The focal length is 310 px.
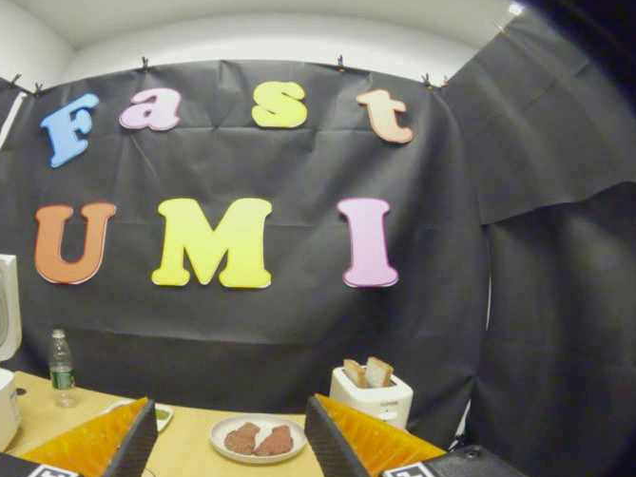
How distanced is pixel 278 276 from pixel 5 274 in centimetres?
69.5

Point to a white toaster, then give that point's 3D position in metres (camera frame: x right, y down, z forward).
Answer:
(373, 396), at (0.116, 0.300, 0.465)

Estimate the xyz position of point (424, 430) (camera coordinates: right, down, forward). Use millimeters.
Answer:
(439, 708, 827)

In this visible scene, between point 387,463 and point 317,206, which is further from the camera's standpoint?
point 317,206

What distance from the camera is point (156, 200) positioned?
2.811 ft

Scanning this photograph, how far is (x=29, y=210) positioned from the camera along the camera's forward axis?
2.331 ft

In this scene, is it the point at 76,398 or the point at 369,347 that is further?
the point at 369,347

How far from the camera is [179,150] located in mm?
913

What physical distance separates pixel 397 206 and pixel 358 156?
0.760 ft

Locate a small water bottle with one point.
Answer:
(61, 368)

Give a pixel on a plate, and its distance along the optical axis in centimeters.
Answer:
(259, 439), 49.1 centimeters

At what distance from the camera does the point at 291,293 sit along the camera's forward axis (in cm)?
86.1

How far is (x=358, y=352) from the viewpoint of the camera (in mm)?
850

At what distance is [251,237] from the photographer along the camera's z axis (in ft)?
2.931

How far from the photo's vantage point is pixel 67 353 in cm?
47.9

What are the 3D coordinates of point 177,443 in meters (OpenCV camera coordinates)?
(-0.246, 0.454, 0.422)

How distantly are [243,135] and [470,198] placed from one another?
2.748 ft

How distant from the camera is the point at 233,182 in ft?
3.050

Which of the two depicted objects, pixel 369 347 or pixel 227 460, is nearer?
pixel 227 460

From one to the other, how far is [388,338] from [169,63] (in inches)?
56.91
